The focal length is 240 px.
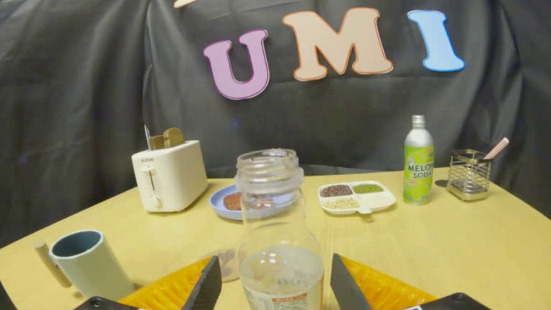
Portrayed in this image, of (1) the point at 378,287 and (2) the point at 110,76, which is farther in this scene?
(2) the point at 110,76

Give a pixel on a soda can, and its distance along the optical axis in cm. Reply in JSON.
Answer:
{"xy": [419, 162], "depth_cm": 38.5}

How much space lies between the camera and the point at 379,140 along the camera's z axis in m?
0.751

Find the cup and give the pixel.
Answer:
[89, 263]

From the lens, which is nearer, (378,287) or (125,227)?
(378,287)

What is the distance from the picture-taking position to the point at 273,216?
126mm

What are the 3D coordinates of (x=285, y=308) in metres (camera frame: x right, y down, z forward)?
(0.006, 0.118, 0.127)

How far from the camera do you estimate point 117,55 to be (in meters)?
0.915

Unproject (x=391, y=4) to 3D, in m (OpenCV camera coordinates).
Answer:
(0.421, -0.655, 0.626)

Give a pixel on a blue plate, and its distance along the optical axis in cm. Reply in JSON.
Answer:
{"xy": [229, 202], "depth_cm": 50.0}

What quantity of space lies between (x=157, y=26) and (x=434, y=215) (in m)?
1.548

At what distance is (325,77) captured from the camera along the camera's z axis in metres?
0.777

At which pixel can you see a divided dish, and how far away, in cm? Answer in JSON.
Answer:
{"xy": [355, 196], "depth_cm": 47.0}

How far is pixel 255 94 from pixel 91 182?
0.798 m

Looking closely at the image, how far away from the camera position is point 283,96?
0.849 metres

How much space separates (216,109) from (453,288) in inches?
39.95

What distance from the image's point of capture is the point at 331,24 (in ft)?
2.388

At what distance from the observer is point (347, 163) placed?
813 millimetres

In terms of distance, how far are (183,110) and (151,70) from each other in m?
0.405

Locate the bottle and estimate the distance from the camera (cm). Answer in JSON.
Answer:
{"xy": [280, 259], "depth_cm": 12.8}

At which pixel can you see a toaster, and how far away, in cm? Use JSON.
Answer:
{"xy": [169, 175], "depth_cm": 50.5}

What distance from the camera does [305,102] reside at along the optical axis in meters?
0.824
